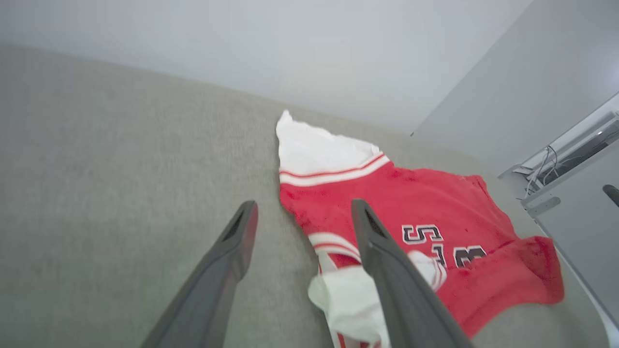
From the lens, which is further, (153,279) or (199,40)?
(199,40)

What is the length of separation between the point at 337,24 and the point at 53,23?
0.477 metres

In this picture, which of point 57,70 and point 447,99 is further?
point 447,99

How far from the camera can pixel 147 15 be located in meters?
0.372

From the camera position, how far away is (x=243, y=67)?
18.85 inches

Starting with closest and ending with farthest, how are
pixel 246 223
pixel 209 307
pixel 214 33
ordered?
1. pixel 209 307
2. pixel 246 223
3. pixel 214 33

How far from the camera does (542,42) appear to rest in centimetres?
59.8

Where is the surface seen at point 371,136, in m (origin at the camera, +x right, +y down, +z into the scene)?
(0.113, -0.051, 0.434)

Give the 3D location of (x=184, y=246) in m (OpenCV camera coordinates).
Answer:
(-0.095, 0.062, 0.175)

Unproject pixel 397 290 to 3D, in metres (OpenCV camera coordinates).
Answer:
(0.024, 0.035, 0.064)

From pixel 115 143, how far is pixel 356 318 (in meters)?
0.253

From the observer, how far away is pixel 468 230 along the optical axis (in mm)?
338

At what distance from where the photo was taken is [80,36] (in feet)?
1.200

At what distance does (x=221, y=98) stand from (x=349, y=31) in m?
0.309

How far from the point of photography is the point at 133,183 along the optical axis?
7.55 inches

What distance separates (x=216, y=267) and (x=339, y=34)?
1.672 feet

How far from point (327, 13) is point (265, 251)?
440mm

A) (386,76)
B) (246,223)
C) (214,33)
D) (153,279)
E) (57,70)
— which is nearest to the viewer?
(246,223)

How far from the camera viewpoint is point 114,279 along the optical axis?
0.146 m

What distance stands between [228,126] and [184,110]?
0.175 feet

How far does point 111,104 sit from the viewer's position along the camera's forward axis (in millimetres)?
243

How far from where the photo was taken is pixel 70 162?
18.4cm

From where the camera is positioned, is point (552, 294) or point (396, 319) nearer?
point (396, 319)
